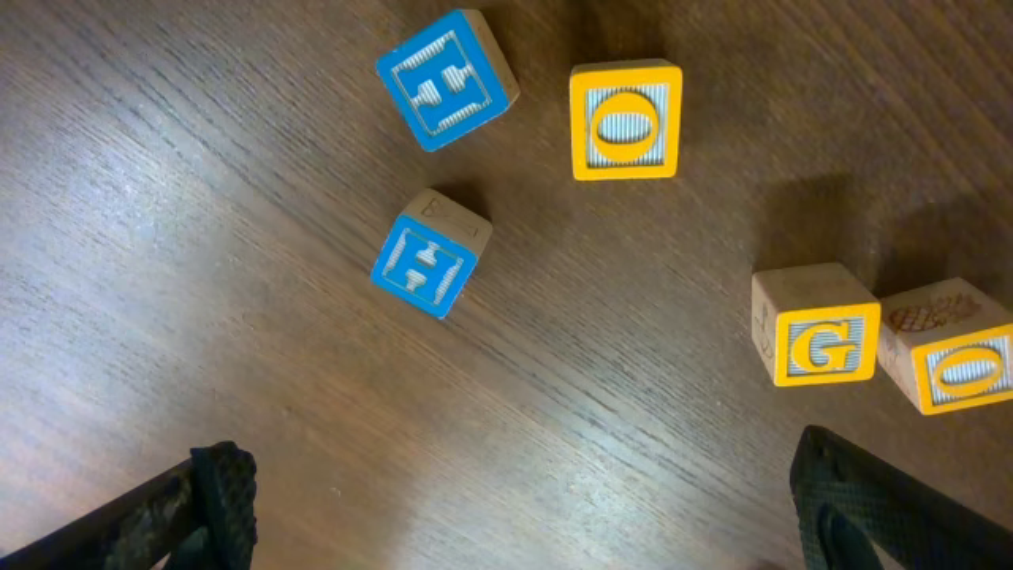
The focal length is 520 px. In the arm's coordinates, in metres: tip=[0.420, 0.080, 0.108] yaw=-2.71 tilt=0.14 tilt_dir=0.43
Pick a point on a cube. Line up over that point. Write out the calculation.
Cube: at (624, 92)
Where the gripper would land: (549, 242)
Error right in the image ≈ 0.020 m
Error up in the image ≈ 0.058 m
Image right, in the arm's axes = (cos(yaw), sin(yaw)) = (cos(-2.71), sin(-2.71)) = (-0.908, -0.418)
Image up, in the arm's axes = (-sin(yaw), cos(yaw)) = (0.418, -0.908)
Move = error right × image right + error up × image up = 0.020 × (-0.908, -0.418) + 0.058 × (0.418, -0.908) = (0.006, -0.061) m
New position = tip + move = (0.420, 0.080) + (0.006, -0.061) = (0.426, 0.019) m
Length of the move = √(0.006² + (-0.061)²) = 0.061 m
Already lined up (within 0.02 m)? 0.061 ≥ 0.02, so no
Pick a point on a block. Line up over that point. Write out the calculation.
Block: at (445, 73)
Where the gripper would land: (549, 242)
Error right in the image ≈ -0.030 m
Error up in the image ≈ 0.062 m
Image right, in the arm's axes = (cos(yaw), sin(yaw)) = (cos(-2.71), sin(-2.71)) = (-0.908, -0.418)
Image up, in the arm's axes = (-sin(yaw), cos(yaw)) = (0.418, -0.908)
Move = error right × image right + error up × image up = -0.030 × (-0.908, -0.418) + 0.062 × (0.418, -0.908) = (0.053, -0.044) m
New position = tip + move = (0.420, 0.080) + (0.053, -0.044) = (0.473, 0.036) m
Length of the move = √(0.053² + (-0.044)²) = 0.069 m
Already lined up (within 0.02 m)? 0.069 ≥ 0.02, so no
